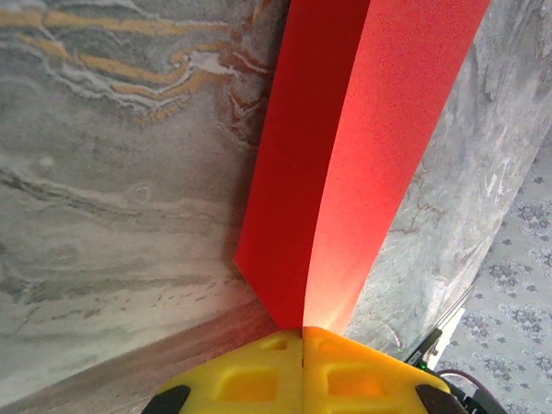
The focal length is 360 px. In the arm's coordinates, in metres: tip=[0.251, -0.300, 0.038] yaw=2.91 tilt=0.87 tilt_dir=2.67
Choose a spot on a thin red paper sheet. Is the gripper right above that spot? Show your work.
Thin red paper sheet: pixel (371, 60)
Going straight down, the gripper lands at: (237, 299)
Offset right in the picture ≈ 0.030 m
Offset up in the picture ≈ 0.064 m
Picture right, in the arm's axes = (cos(yaw), sin(yaw)) = (cos(2.91), sin(2.91)) = (-0.973, 0.230)
Picture up, in the arm's axes = (-sin(yaw), cos(yaw)) = (-0.230, -0.973)
Move = offset right × picture right + offset up × picture up = 0.030 × (-0.973, 0.230) + 0.064 × (-0.230, -0.973) = (-0.044, -0.055) m
New position = tip + move = (0.251, -0.300) + (-0.044, -0.055) = (0.207, -0.355) m
Distance to move = √((-0.044)² + (-0.055)²) = 0.070 m
Lined up (within 0.02 m)? 0.070 ≥ 0.02, so no
